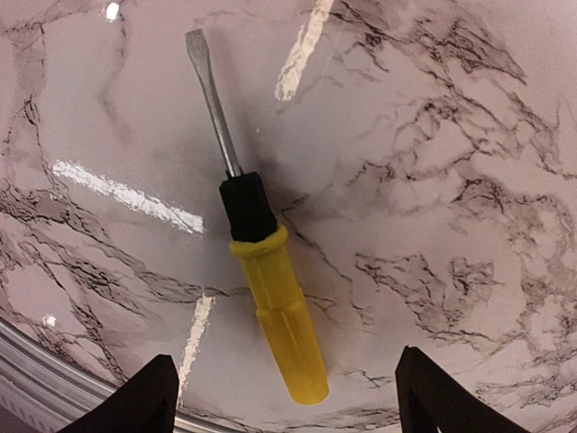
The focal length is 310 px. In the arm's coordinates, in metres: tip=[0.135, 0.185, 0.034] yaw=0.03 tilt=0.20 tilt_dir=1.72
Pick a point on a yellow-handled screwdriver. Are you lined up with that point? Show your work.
Yellow-handled screwdriver: at (271, 299)
Going straight down, the gripper lands at: (288, 350)
Gap right in the picture ≈ -0.005 m
Gap up in the picture ≈ 0.022 m
Picture right, in the arm's axes = (cos(yaw), sin(yaw)) = (cos(0.03), sin(0.03)) = (1.000, 0.030)
Picture up, in the arm's axes = (-sin(yaw), cos(yaw)) = (-0.030, 1.000)
Move = gap right * picture right + gap up * picture up = -0.005 * (1.000, 0.030) + 0.022 * (-0.030, 1.000) = (-0.006, 0.022) m
Target = tip + move = (0.135, 0.185) + (-0.006, 0.022) = (0.129, 0.207) m
Distance to move = sqrt((-0.006)^2 + 0.022^2) = 0.023 m
Lined up (within 0.02 m)? 0.023 >= 0.02, so no
